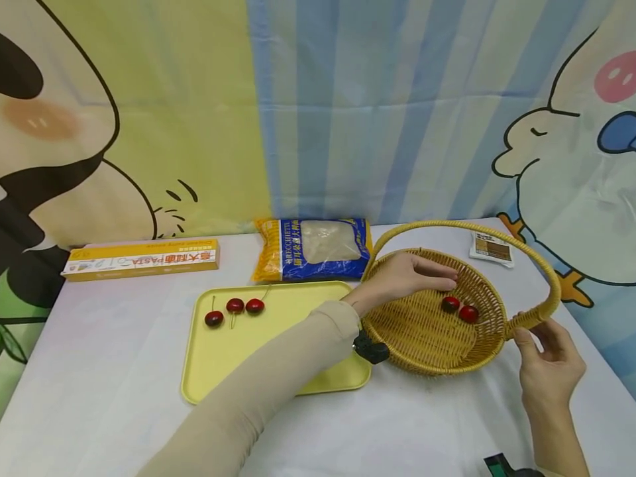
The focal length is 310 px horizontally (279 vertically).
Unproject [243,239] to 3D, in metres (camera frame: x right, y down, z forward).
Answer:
(-0.172, 0.001, 0.715)

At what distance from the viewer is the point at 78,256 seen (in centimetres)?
61.8

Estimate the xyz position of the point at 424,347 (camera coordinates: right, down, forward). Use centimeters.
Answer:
(19.2, 21.8, 55.5)

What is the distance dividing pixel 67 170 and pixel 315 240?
460mm

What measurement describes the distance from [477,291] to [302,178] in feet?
1.367

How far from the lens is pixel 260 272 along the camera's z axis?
606 mm

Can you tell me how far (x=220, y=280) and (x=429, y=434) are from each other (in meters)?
0.467

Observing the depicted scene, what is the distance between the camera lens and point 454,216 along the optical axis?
0.781 m

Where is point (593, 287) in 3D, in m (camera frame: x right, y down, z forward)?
(0.558, 0.110, 0.622)

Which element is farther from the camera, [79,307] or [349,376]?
[79,307]

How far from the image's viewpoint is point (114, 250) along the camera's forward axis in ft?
2.047

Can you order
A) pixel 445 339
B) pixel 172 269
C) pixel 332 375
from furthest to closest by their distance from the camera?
pixel 172 269, pixel 445 339, pixel 332 375

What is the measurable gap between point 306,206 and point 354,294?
30.9cm

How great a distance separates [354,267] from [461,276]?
21.2 cm

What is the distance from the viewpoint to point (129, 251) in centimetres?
62.9

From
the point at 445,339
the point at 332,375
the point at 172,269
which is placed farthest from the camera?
the point at 172,269

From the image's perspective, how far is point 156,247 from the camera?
25.14 inches

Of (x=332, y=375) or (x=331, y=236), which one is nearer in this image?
(x=332, y=375)

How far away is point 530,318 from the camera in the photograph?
0.444 m

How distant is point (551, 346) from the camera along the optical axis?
45.4cm

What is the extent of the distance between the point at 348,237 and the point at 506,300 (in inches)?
15.59

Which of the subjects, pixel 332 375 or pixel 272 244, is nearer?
pixel 332 375

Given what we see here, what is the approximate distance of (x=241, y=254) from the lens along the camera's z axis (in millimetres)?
679
